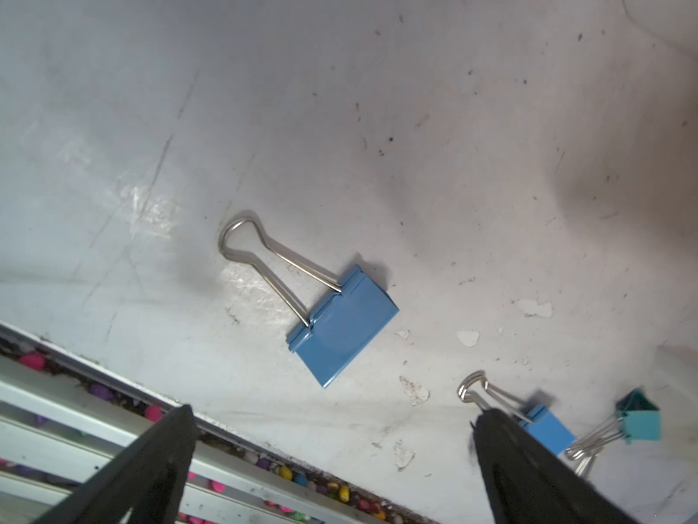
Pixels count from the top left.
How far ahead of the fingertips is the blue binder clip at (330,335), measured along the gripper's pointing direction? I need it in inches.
2.0 in.
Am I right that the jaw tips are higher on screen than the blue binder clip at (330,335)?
No.
